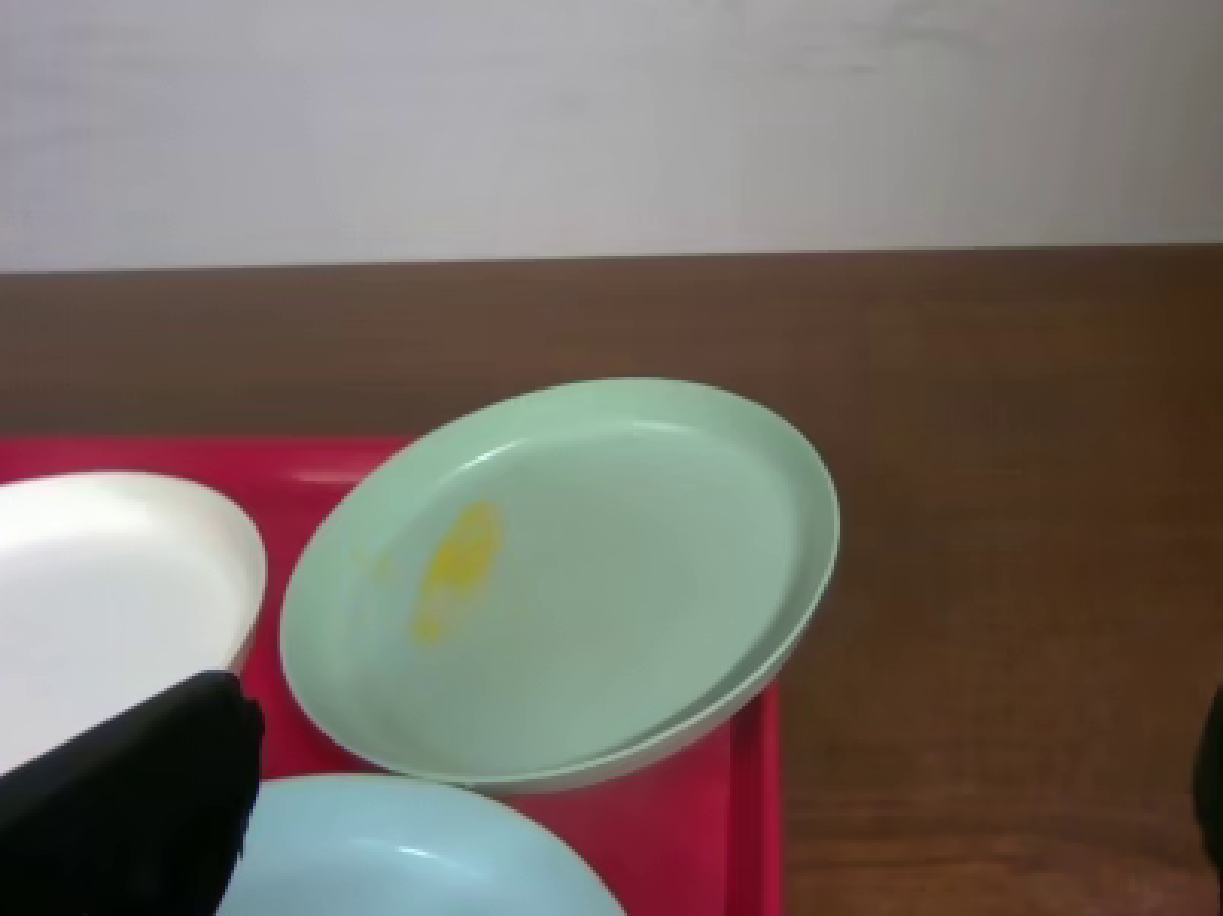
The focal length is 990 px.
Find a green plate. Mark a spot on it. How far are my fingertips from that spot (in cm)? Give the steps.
Where the fingertips would meet: at (719, 727), depth ≈ 9.5 cm
Green plate: at (558, 582), depth ≈ 34.8 cm
Ahead = object depth − fingertip depth = 34.8 − 9.5 = 25.3 cm
Right of the fingertips ≈ -5.7 cm
Down from the fingertips ≈ 4.2 cm
Total distance = √(ahead² + right² + down²) = √(25.3² + (-5.7)² + 4.2²) = 26.3 cm
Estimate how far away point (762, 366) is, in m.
0.50
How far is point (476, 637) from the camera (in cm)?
32.9
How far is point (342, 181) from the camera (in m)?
0.61
